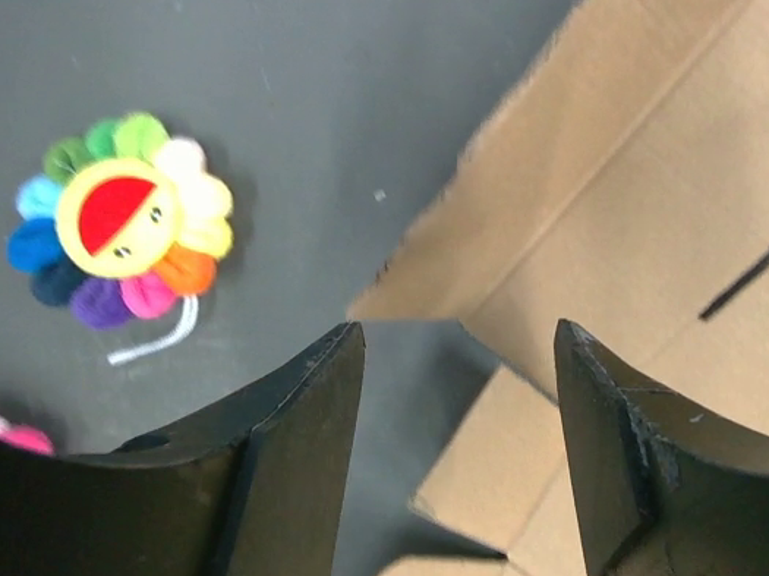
If a card slides sideways across the lens and the rainbow flower toy is still visible after the slit is hidden, which side did the card come from, left or right?
=> right
If the image centre were the origin and the x-axis pointed left, would the rainbow flower toy's x value be negative or positive?
=> positive
After exchanging the two side halves of this picture, would the right half contain the slit?
=> no
